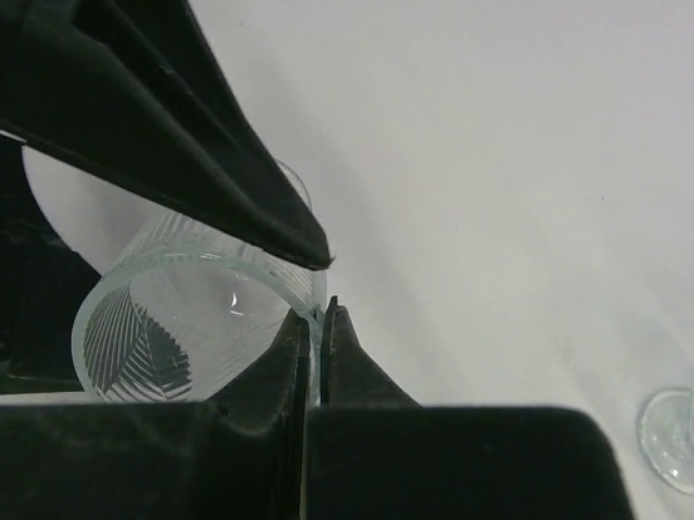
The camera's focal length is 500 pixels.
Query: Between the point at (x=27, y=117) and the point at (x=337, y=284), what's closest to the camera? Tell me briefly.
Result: The point at (x=27, y=117) is closer.
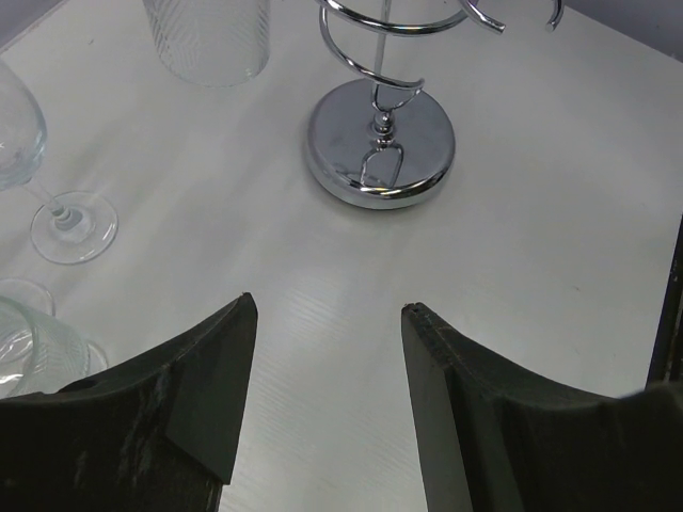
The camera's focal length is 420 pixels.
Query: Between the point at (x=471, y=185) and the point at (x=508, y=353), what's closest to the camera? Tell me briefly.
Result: The point at (x=508, y=353) is closer.
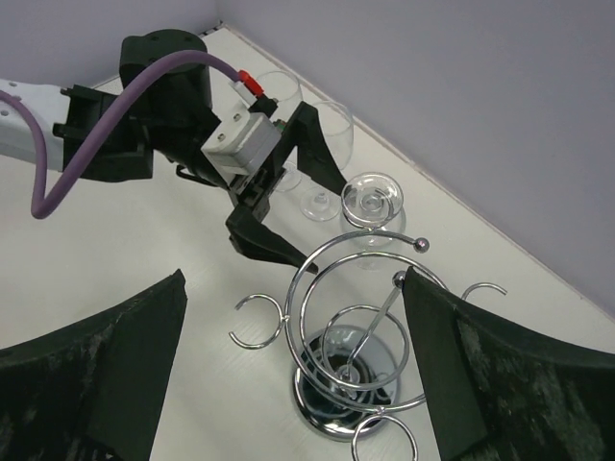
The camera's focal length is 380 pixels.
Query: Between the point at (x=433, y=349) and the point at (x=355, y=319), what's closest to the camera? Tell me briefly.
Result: The point at (x=433, y=349) is closer.
